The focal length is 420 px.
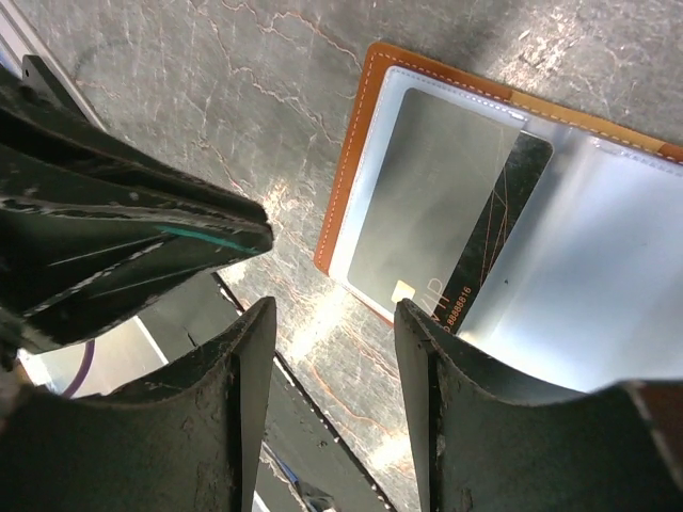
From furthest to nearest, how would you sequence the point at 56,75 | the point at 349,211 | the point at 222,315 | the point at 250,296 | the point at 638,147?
1. the point at 56,75
2. the point at 222,315
3. the point at 250,296
4. the point at 349,211
5. the point at 638,147

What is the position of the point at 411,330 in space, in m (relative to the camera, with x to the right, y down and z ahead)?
(0.020, 0.020, 0.115)

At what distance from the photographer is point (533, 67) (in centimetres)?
13.0

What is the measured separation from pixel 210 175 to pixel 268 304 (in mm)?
136

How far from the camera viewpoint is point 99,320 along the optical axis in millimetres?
142

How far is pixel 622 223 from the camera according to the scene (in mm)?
118

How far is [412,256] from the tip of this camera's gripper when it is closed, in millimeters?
38

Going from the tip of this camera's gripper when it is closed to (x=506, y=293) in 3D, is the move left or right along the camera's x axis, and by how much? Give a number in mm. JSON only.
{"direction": "right", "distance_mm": 60}

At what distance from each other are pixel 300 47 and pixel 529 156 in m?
0.11

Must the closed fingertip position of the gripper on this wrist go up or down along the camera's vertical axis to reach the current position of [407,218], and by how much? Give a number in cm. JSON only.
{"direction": "up", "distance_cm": 3.3}

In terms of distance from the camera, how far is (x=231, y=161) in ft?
0.76

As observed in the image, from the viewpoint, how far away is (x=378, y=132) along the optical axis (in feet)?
0.52

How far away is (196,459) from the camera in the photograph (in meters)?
0.07

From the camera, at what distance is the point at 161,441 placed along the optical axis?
52 millimetres

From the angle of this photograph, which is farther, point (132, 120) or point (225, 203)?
point (132, 120)

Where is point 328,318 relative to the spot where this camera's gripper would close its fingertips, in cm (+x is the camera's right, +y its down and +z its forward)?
(-0.4, 1.4, 6.8)

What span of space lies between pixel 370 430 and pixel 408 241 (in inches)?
4.50

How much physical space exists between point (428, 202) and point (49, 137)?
0.12m

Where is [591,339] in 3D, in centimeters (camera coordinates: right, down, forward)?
(8.0, 2.6, 13.2)

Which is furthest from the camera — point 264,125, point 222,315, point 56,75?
point 56,75

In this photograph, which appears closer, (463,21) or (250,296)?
(463,21)

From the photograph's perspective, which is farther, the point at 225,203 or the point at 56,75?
the point at 56,75

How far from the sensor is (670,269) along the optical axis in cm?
11.5

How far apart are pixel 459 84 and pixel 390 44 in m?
0.03

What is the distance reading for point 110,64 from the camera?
281mm

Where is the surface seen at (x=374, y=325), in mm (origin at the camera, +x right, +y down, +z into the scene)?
(16, 33, 200)

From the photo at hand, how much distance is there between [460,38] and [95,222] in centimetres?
13.0
